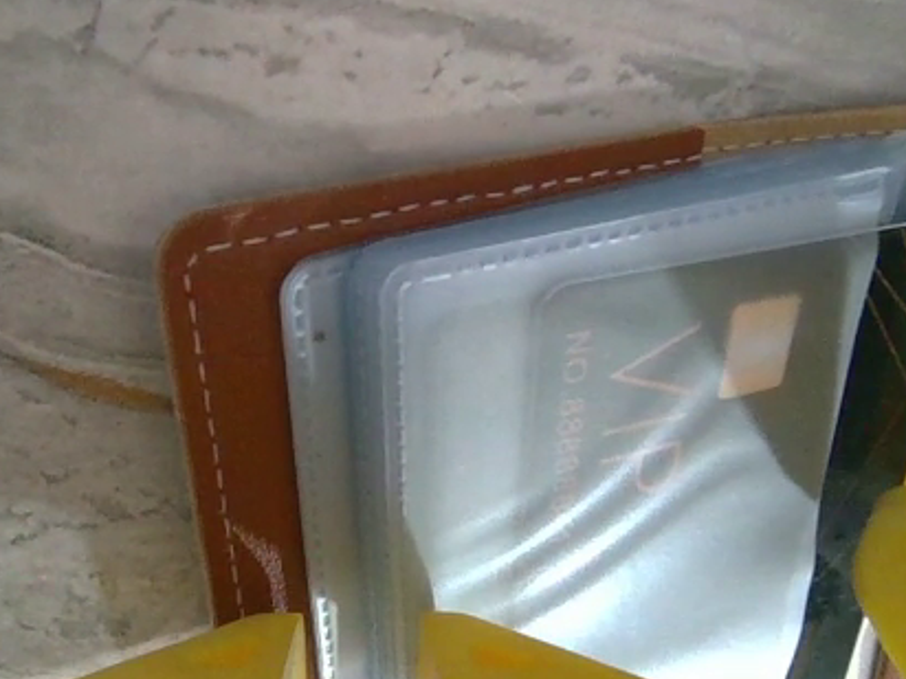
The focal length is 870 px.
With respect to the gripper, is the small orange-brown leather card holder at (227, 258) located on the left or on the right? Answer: left
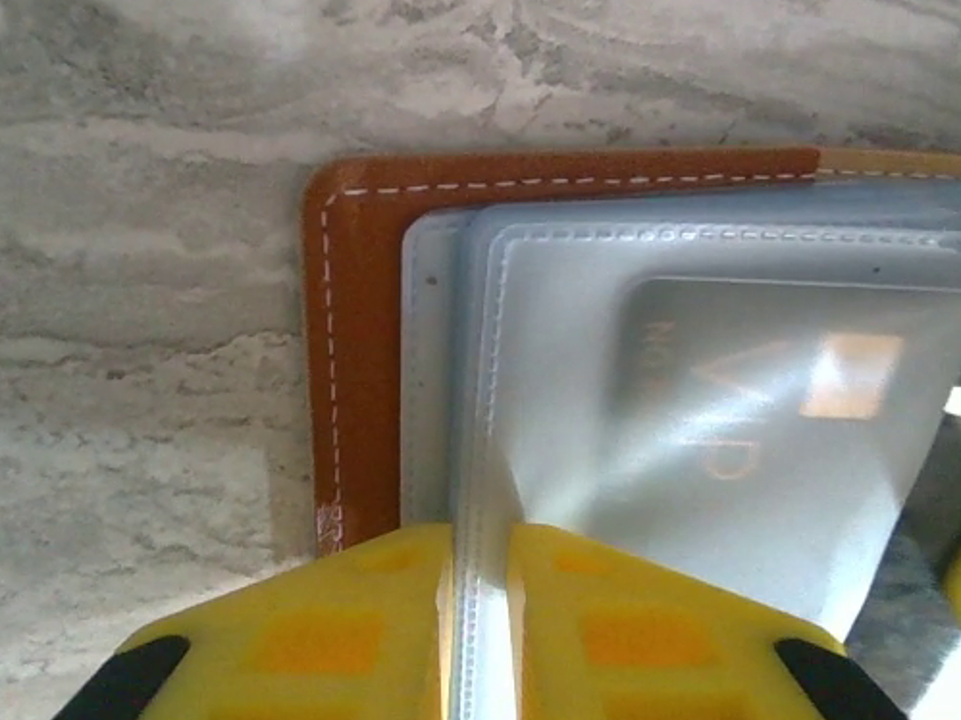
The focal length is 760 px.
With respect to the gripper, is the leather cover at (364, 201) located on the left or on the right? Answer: left
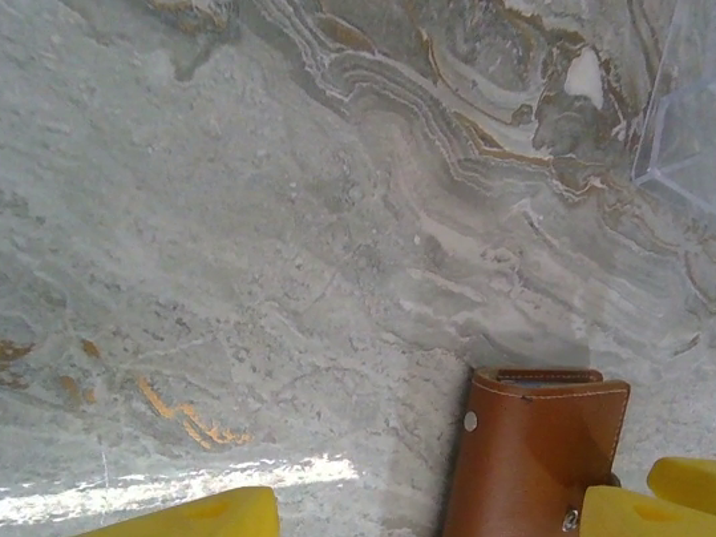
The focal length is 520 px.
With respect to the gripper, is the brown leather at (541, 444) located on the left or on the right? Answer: right
